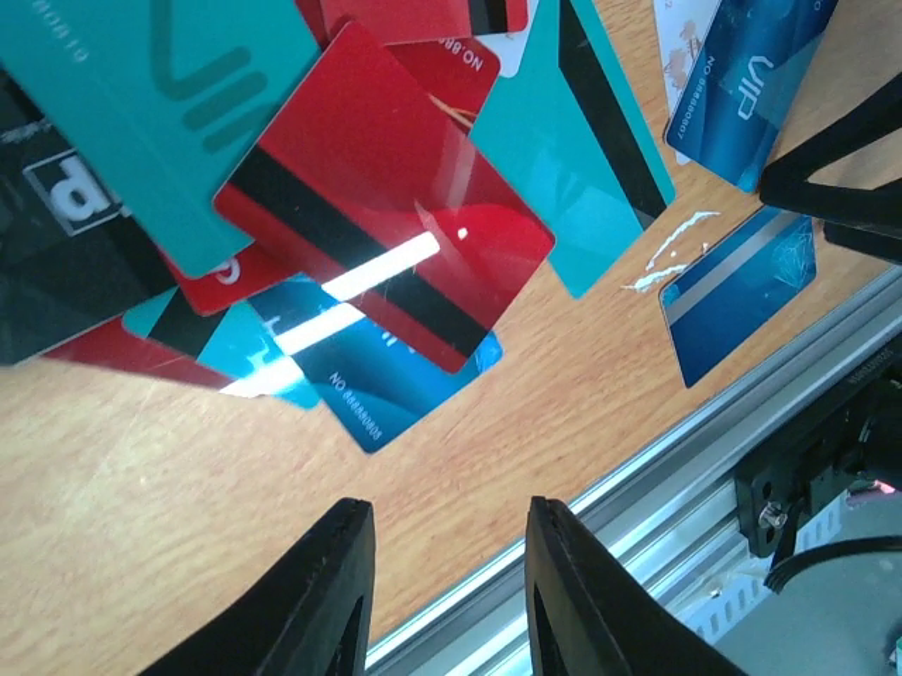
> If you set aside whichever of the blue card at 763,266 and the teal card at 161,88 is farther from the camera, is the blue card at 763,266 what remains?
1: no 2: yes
1
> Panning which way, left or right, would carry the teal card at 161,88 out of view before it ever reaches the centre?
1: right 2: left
1
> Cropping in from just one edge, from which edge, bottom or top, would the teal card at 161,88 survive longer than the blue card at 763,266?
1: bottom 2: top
1
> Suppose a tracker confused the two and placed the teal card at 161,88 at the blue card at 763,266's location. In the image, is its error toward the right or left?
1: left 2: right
2
